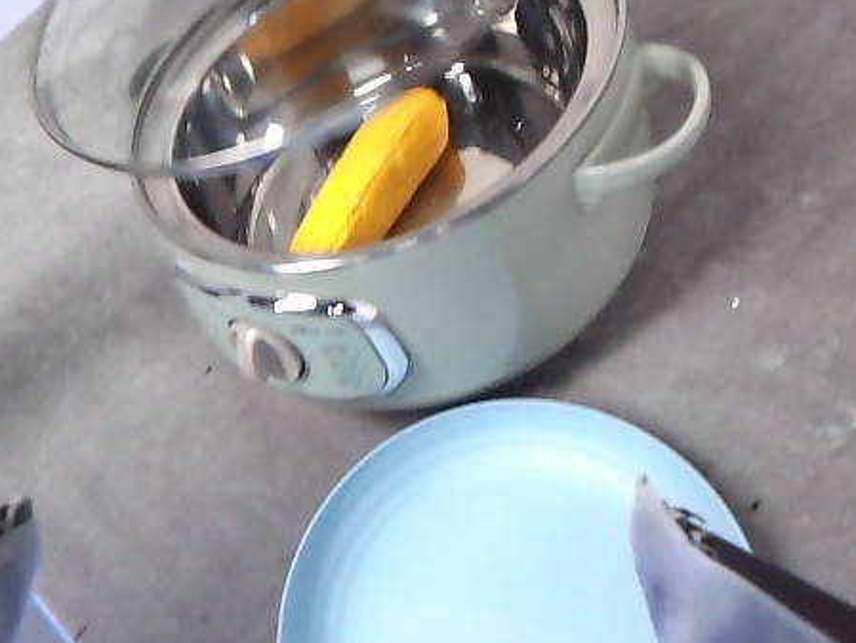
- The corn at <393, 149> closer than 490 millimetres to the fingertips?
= yes
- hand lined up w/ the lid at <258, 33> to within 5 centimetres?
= no
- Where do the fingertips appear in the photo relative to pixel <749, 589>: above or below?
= above
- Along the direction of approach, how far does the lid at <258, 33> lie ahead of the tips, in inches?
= 14.9
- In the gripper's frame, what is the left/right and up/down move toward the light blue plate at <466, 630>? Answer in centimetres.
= right 5.4; down 17.3
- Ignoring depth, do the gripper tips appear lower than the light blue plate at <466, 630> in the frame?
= no
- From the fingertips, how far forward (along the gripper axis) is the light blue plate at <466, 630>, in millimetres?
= 189
